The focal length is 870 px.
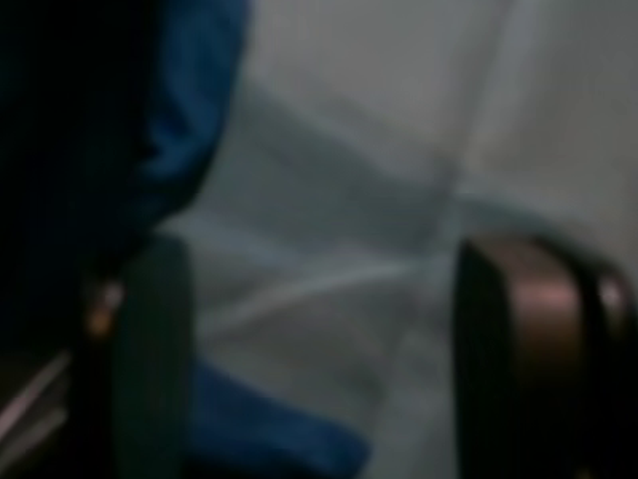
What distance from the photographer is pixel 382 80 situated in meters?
0.321

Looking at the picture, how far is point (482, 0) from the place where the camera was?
0.371 metres

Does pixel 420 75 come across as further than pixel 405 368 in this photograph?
Yes

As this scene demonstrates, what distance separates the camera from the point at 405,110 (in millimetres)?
319

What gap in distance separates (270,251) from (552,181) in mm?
129

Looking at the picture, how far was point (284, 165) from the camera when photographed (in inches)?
11.09

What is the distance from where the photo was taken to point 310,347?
0.251 metres

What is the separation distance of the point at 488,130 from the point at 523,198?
0.030 metres

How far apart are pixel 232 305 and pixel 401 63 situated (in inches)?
5.10

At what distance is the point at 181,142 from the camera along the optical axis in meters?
0.265

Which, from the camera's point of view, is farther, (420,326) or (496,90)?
(496,90)

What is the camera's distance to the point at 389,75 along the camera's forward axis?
0.325 metres

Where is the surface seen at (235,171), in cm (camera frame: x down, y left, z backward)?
(-2.0, 2.5, -27.3)

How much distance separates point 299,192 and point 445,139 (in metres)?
0.070

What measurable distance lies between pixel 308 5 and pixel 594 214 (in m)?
0.132

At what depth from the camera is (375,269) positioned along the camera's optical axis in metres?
0.277

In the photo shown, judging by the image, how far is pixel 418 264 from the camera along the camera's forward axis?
285 millimetres

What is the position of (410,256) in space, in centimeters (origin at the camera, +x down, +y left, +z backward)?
(0.6, -3.0, -28.6)

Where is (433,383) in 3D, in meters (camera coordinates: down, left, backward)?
(0.045, -0.035, -0.263)

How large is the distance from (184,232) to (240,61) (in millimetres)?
70
